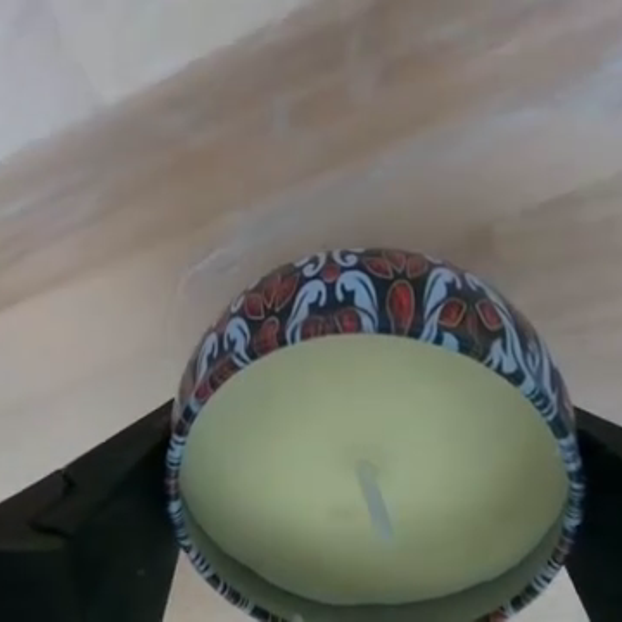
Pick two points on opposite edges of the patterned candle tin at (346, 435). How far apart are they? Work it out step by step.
Actual size ≈ 5.6 cm
Edge pixels: (171, 435), (576, 435)
Apparent size = 576 - 171 = 405 px
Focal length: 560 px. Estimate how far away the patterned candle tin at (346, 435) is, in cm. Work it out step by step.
Depth = focal length · actual size / apparent size = 560 · 5.6 / 405 = 7.7 cm
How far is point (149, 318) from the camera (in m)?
0.121
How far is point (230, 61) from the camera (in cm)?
9.6
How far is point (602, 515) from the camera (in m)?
0.080
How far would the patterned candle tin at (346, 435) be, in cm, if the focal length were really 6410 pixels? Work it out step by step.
Depth = focal length · actual size / apparent size = 6410 · 5.6 / 405 = 88.6 cm
